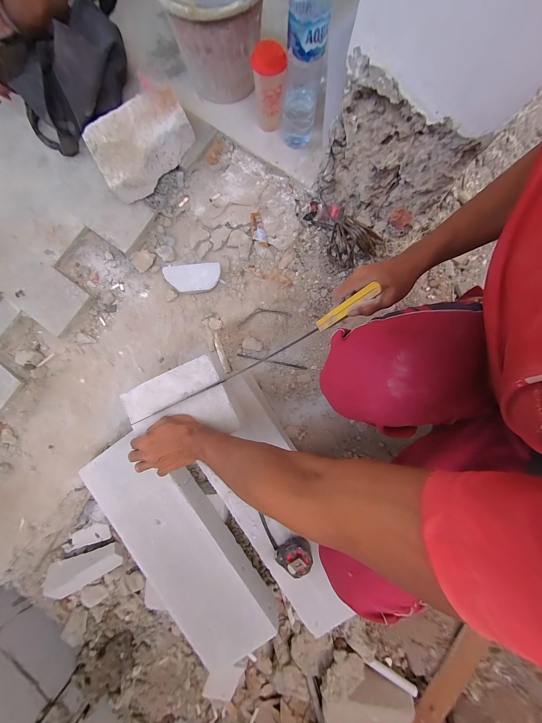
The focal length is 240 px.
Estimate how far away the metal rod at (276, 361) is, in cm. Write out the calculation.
Endpoints: (237, 354), (306, 369)
Physical size ≈ 20.7 cm
Size in the image = √((306 − 237)² + (369 − 354)²) = 71 px
Depth = focal length × physical size / size in the image = 240 × 20.7 / 71 = 70.0 cm
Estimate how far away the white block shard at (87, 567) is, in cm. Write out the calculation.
Endpoints: (42, 590), (122, 555)
Physical size ≈ 25.3 cm
Size in the image = √((122 − 42)² + (590 − 555)²) = 87 px
Depth = focal length × physical size / size in the image = 240 × 25.3 / 87 = 69.8 cm
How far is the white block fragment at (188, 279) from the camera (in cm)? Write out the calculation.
Endpoints: (164, 278), (220, 273)
Physical size ≈ 16.3 cm
Size in the image = √((220 − 164)² + (278 − 273)²) = 56 px
Depth = focal length × physical size / size in the image = 240 × 16.3 / 56 = 69.9 cm
